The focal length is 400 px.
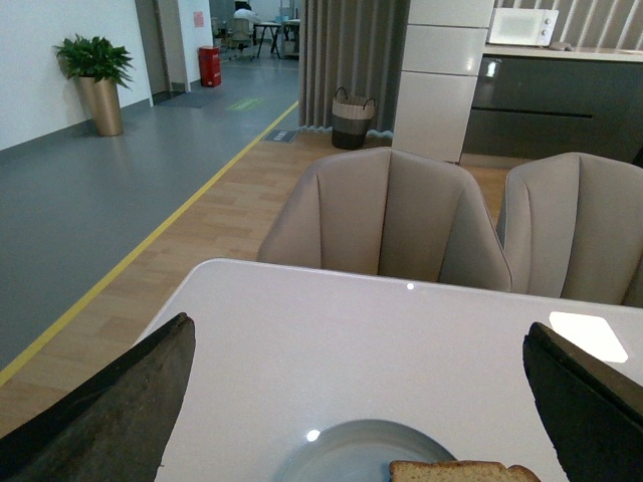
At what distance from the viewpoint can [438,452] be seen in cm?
42.2

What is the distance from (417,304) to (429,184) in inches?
9.48

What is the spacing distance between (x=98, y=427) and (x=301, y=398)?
46.9cm

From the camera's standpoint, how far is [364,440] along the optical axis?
0.437m

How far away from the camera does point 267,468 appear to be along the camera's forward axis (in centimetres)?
42.1

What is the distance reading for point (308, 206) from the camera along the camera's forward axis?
0.788m

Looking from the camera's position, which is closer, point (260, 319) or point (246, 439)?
point (246, 439)

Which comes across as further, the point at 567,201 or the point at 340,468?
the point at 567,201

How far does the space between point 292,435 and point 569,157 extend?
764mm

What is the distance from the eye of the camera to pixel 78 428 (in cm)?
6.2

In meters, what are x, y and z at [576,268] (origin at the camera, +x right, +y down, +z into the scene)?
(0.547, 0.047, 0.853)

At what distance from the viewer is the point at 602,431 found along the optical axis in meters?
0.074

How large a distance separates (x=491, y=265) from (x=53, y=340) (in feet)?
5.117

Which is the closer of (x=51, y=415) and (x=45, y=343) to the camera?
(x=51, y=415)

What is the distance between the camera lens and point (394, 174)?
782mm

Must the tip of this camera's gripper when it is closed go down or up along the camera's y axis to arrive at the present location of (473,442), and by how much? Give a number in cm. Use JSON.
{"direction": "down", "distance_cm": 20.0}

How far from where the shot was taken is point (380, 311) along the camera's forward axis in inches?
26.14

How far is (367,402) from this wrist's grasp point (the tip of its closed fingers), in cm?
43.7

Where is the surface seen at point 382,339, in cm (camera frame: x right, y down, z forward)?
(9.2, 14.1, 60.5)

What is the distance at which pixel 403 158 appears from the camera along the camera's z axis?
775 millimetres

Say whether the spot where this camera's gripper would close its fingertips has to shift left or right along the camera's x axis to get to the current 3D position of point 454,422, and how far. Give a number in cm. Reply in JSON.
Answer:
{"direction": "right", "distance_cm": 15.0}

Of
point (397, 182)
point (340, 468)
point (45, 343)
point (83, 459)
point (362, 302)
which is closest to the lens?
point (83, 459)

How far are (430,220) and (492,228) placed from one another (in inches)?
4.54

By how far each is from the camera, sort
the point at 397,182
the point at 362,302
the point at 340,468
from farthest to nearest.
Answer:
the point at 397,182, the point at 362,302, the point at 340,468

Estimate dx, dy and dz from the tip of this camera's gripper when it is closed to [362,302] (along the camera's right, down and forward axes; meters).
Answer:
(0.062, 0.074, 0.585)

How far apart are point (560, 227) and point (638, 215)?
0.515ft

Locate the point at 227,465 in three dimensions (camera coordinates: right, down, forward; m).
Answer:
(-0.099, 0.233, 0.424)
